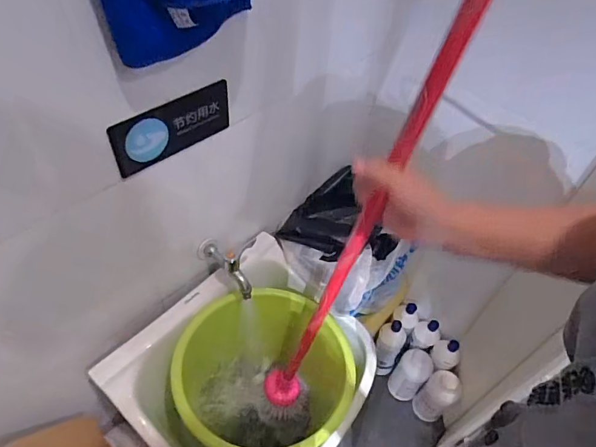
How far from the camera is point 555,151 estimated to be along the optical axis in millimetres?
732

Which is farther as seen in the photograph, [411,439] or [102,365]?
[411,439]

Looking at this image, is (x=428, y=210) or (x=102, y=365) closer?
(x=428, y=210)

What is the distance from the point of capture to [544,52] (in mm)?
572

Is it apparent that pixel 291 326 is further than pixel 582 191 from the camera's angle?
Yes

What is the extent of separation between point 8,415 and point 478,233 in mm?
744

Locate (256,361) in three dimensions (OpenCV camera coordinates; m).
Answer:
(-0.088, 0.296, 0.915)

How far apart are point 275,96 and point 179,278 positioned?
393 mm

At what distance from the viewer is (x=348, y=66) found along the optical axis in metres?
0.829

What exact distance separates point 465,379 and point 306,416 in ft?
1.600

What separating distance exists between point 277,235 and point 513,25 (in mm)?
558

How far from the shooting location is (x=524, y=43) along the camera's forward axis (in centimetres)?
56.1

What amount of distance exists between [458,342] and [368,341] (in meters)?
0.409

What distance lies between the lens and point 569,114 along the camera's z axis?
2.168ft

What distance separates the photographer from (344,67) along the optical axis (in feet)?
2.722

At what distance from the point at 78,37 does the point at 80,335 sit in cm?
45.9

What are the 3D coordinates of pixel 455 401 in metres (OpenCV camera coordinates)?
(0.420, 0.473, 1.117)

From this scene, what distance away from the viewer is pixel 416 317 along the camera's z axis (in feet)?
3.947

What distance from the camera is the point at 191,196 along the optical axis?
768 millimetres

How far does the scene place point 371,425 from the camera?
1.233m

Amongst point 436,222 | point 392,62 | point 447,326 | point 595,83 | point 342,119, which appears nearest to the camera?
point 436,222

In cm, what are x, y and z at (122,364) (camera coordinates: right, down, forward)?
(-29.2, 23.7, 72.4)

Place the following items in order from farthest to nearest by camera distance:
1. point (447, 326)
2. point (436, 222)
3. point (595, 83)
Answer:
point (447, 326) > point (595, 83) > point (436, 222)
